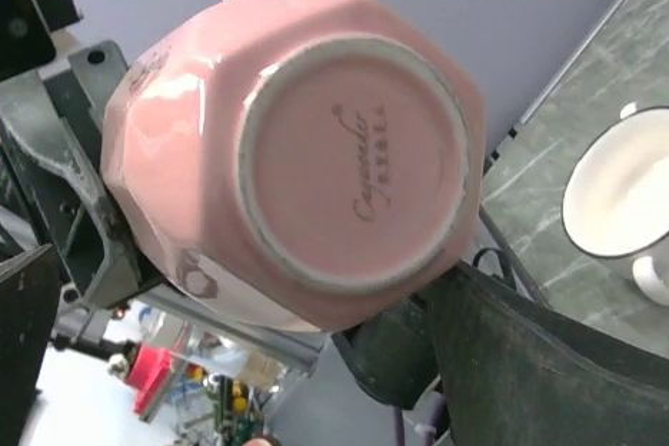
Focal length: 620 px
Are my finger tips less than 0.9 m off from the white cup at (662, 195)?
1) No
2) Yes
2
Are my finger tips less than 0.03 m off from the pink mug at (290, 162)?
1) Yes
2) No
2
